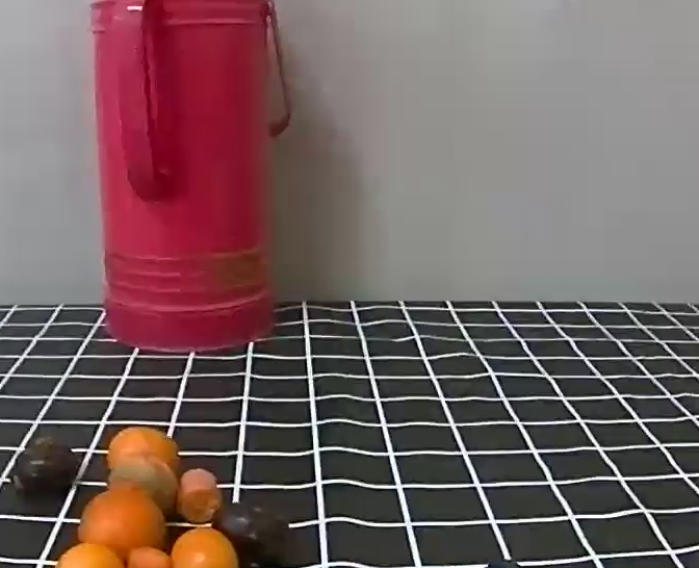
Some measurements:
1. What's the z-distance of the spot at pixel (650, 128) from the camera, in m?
Relative to the camera, the spot at pixel (650, 128) sits at a depth of 0.749m.
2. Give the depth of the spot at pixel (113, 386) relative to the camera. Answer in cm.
From the lens, the spot at pixel (113, 386) is about 53.8cm away.
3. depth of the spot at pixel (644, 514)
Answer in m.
From where the picture was taken, the spot at pixel (644, 514) is about 0.403m away.
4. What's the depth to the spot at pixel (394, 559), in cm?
From the lens, the spot at pixel (394, 559) is about 36.0cm away.
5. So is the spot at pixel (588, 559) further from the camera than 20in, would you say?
No.
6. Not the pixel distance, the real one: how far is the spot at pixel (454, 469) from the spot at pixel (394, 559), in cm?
The straight-line distance between the spot at pixel (454, 469) and the spot at pixel (394, 559) is 9.7cm.
